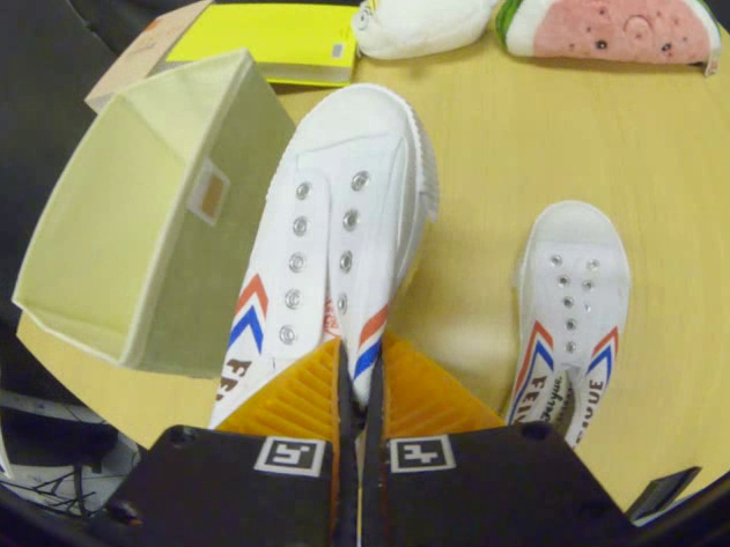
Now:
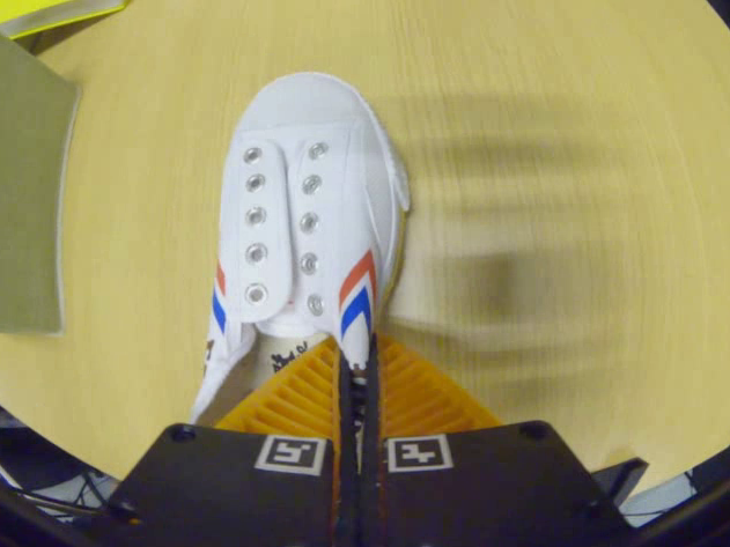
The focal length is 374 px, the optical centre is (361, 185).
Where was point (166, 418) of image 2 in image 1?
hidden
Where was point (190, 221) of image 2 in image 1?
[466, 300]
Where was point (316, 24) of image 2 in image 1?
[555, 156]
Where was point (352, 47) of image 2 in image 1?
[584, 183]
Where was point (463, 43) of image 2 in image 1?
[652, 189]
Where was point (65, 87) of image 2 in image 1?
hidden
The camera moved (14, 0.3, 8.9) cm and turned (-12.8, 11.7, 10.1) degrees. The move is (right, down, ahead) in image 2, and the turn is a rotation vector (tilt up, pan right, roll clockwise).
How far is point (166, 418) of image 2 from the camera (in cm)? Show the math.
Match in image 1: hidden, so can't triangulate
Estimated depth ~ 16.9 cm
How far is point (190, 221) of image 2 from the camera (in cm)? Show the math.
Match in image 1: (466, 300)
Lens distortion: too large to triangulate
Estimated depth ~ 21.1 cm
